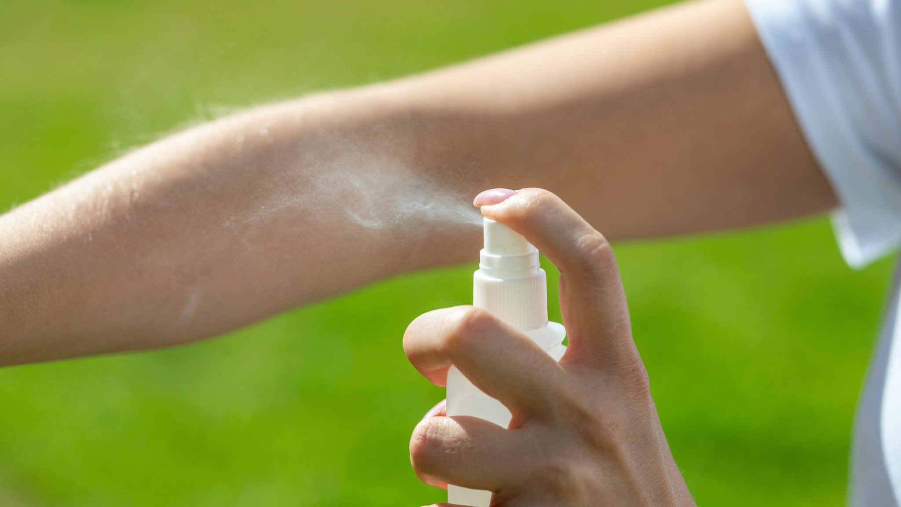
(1) Given pixel <179, 242> and the white plastic bottle at <512, 305>, return the one farther from the camera.
Solution: Pixel <179, 242>
(2) How far does pixel <448, 428> lie from the point of view of this shot?
Solution: 420 millimetres
(3) Distance between the white plastic bottle at <512, 305> and pixel <425, 151> please
Solution: 133 millimetres
(4) pixel <425, 151> further from lens than pixel <496, 247>
Solution: Yes
(5) Checking: how far is pixel <179, 242> from pixel <448, 428>?
Solution: 195 millimetres
